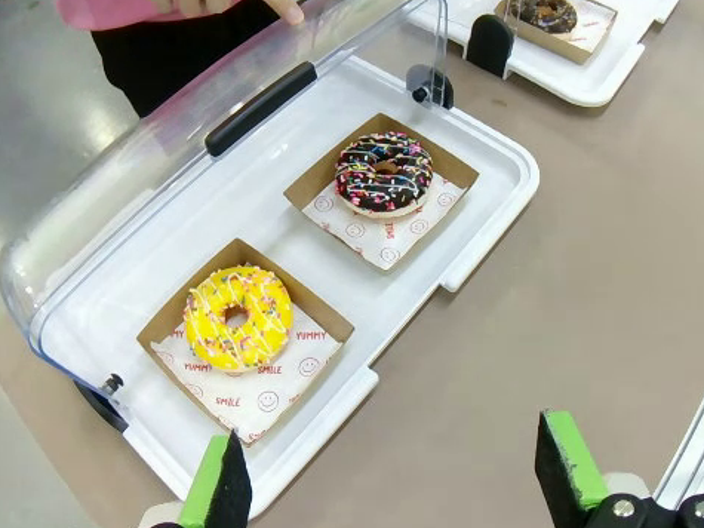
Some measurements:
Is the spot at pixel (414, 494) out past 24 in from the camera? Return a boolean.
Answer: False
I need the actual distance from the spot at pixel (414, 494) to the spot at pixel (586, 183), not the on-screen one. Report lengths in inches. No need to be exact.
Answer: My estimate is 14 in.
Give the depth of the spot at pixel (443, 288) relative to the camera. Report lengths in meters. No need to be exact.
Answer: It's about 0.48 m away.
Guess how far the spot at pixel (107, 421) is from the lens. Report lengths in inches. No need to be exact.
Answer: Approximately 16 in.
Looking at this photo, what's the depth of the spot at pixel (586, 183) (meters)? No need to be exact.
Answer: Roughly 0.53 m from the viewpoint.
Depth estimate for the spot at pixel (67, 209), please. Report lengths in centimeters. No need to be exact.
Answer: 33 cm from the camera.
